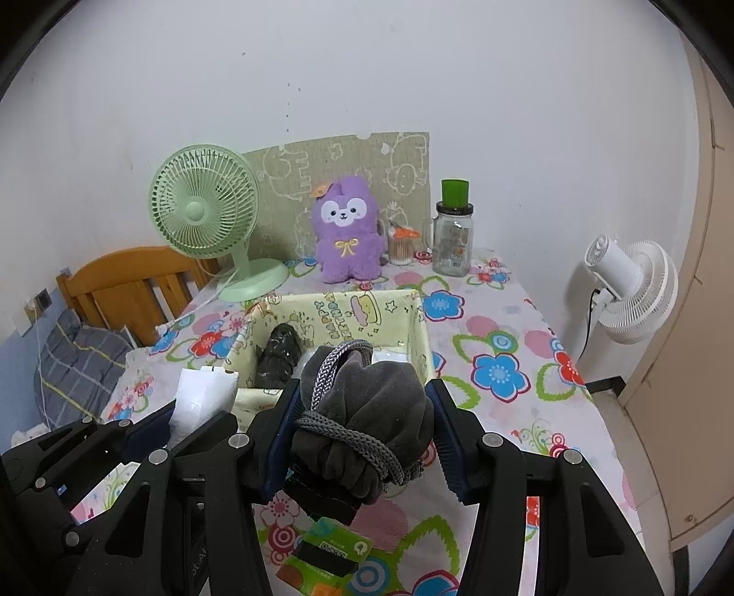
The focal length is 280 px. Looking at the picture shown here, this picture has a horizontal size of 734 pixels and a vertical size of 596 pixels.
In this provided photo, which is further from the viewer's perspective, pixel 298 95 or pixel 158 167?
pixel 158 167

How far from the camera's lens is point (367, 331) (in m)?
0.353

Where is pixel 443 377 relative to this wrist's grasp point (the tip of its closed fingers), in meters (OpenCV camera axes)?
(0.097, 0.043, 0.210)

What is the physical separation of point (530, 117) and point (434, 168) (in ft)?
0.917

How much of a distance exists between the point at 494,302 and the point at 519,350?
0.125m

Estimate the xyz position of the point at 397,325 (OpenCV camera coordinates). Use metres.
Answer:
(0.040, 0.014, 0.347)

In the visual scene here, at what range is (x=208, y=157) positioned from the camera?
353 mm

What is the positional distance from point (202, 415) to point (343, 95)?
61.4 cm

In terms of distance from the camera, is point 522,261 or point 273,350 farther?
point 522,261

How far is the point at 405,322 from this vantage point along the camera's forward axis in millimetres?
345

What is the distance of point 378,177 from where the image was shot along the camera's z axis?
1.863 ft

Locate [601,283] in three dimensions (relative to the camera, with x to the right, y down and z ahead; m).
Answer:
(0.593, -0.076, 0.520)

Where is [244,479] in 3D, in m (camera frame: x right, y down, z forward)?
(-0.033, 0.045, 0.062)

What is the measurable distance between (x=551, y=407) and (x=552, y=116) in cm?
63.9

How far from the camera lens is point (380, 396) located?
0.092 meters

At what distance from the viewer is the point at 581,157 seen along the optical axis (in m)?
0.474

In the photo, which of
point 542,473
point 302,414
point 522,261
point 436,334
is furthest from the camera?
point 522,261

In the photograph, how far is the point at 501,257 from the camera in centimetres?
65.8

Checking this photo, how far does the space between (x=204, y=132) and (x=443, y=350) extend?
0.698 metres

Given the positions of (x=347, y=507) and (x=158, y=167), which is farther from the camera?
(x=158, y=167)

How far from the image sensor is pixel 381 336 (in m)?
0.356

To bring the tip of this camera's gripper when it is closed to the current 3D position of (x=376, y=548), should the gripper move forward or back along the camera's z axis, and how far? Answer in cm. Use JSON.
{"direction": "forward", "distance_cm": 5.2}

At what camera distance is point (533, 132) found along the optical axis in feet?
1.530

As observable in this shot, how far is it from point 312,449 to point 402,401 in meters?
0.034

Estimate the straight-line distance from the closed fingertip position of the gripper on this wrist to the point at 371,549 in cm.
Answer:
17.4

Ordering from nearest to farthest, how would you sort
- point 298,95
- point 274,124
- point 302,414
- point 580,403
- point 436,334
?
point 302,414 < point 580,403 < point 436,334 < point 298,95 < point 274,124

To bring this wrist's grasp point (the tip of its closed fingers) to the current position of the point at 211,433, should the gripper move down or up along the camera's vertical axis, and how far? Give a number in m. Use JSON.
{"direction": "down", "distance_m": 0.019}
